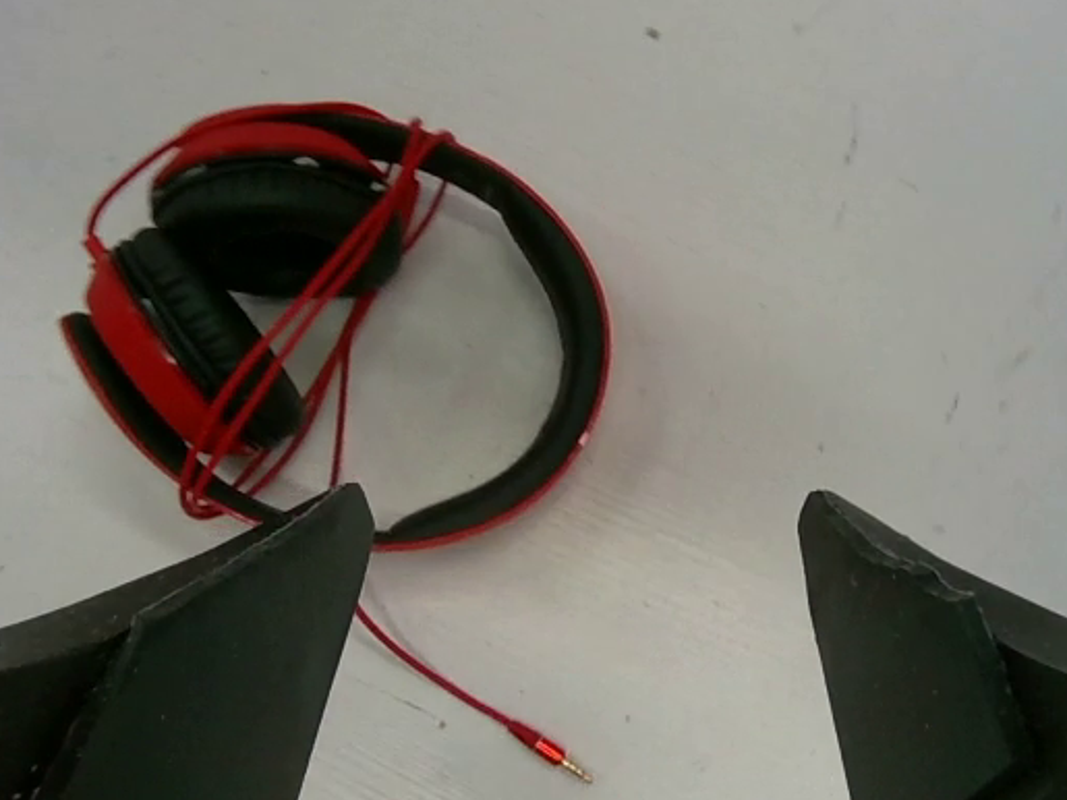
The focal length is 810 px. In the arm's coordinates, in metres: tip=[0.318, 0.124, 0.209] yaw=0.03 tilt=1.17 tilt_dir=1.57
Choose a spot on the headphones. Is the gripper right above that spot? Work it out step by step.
Headphones: pixel (274, 200)
Spot straight below the gripper: (567, 589)
Error right in the image: about -0.104 m
Error up in the image: about 0.122 m
Image right, in the arm's axes = (cos(yaw), sin(yaw)) = (cos(0.03), sin(0.03)) = (1.000, 0.030)
Image up, in the arm's axes = (-sin(yaw), cos(yaw)) = (-0.030, 1.000)
Move = error right * image right + error up * image up = -0.104 * (1.000, 0.030) + 0.122 * (-0.030, 1.000) = (-0.108, 0.119) m
Goal = tip + move = (0.318, 0.124) + (-0.108, 0.119) = (0.210, 0.243) m
Distance to move = sqrt((-0.108)^2 + 0.119^2) = 0.161 m
Lined up (within 0.02 m)? 0.161 >= 0.02, so no
